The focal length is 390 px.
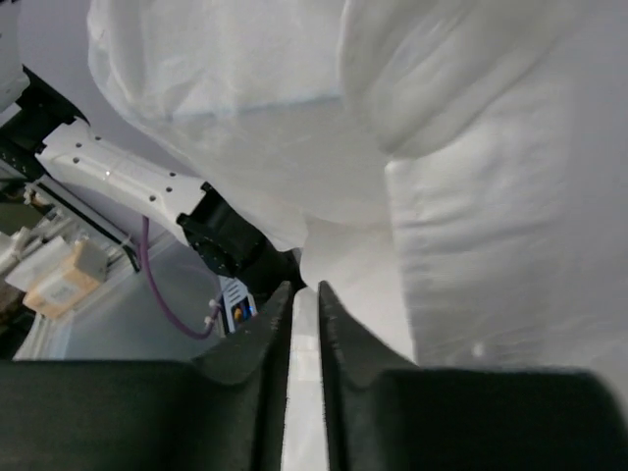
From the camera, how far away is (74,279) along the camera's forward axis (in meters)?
0.734

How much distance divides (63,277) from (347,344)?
802 mm

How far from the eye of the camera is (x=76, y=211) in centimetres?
66.0

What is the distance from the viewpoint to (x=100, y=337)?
64.7cm

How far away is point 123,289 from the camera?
709mm

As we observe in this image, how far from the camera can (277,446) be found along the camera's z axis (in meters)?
0.089

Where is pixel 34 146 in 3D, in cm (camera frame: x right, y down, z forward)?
(-30.5, -10.1, 41.5)

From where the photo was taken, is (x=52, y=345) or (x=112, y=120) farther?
(x=52, y=345)

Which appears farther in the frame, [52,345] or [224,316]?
[52,345]

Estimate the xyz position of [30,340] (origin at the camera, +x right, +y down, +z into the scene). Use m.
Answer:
(-0.579, 0.207, 0.777)

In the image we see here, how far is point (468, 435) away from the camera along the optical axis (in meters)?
0.030

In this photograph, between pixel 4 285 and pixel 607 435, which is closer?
pixel 607 435

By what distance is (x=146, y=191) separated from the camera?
40.7cm

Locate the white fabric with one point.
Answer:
[471, 196]

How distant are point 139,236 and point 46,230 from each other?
1.825 ft

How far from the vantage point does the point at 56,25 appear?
511 millimetres

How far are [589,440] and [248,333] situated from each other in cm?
7.8

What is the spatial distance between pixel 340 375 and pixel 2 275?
1364 millimetres
